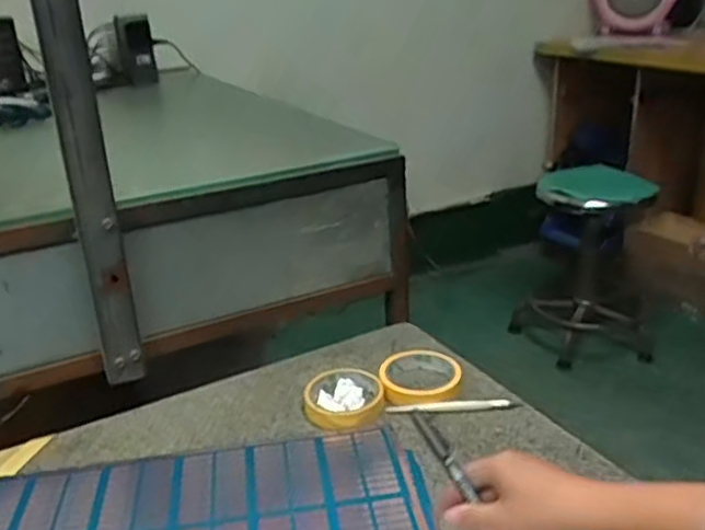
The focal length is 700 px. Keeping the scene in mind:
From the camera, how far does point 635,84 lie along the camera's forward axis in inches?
96.34

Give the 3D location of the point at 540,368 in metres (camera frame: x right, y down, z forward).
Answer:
(0.470, 0.259, 1.754)

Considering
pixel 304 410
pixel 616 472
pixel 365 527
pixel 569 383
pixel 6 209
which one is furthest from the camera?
pixel 569 383

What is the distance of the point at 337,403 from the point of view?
0.756 m

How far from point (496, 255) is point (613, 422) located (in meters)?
1.101

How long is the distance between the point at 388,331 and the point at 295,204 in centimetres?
21.5

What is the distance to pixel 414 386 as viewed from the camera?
2.676 ft

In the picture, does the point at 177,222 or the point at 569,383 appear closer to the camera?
the point at 177,222

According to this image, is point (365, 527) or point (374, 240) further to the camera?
point (374, 240)

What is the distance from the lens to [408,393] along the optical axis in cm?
77.3

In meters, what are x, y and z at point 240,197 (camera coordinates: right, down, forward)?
(-0.128, -0.077, 0.799)

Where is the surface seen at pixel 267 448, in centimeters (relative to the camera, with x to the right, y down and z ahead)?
(-8.5, 18.4, 70.3)

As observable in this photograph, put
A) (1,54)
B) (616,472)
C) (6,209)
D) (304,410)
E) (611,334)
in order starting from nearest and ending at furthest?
(616,472) < (304,410) < (6,209) < (1,54) < (611,334)

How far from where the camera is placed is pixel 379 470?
0.680 m

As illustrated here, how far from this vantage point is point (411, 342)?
91.4 cm

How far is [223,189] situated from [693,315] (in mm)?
1743

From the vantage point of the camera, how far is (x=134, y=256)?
0.781m

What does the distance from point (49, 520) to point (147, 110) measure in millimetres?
1025

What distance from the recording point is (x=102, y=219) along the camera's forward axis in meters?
0.690

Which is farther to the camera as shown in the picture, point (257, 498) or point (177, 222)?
point (177, 222)

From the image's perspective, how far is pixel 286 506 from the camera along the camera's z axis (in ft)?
2.063

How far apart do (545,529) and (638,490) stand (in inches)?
2.59

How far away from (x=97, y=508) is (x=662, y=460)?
4.089ft
